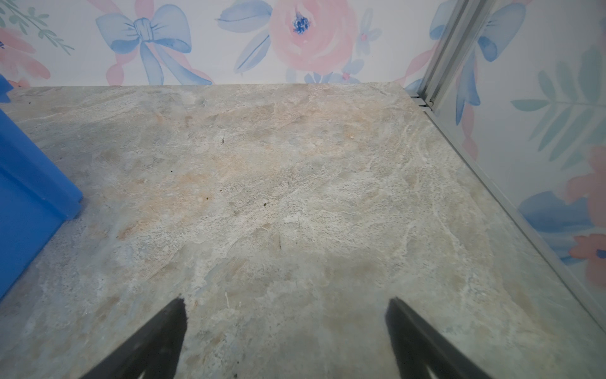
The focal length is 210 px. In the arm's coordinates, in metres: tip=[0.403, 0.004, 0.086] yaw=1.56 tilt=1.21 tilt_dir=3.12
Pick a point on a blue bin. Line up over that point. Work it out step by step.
Blue bin: pixel (41, 198)
Where the gripper would land: (284, 342)
Error right in the picture ≈ -0.209 m
Error up in the picture ≈ 0.093 m
Picture right, in the arm's axes = (cos(yaw), sin(yaw)) = (cos(1.56), sin(1.56)) = (0.011, 1.000)
Picture up, in the arm's axes = (-sin(yaw), cos(yaw)) = (-1.000, 0.011)
Move = error right × picture right + error up × picture up = -0.209 × (0.011, 1.000) + 0.093 × (-1.000, 0.011) = (-0.095, -0.208) m
New position = tip + move = (0.403, 0.004) + (-0.095, -0.208) = (0.308, -0.204) m
Distance to move = √((-0.095)² + (-0.208)²) = 0.229 m
Lined up before the move (within 0.02 m)? 0.229 ≥ 0.02, so no
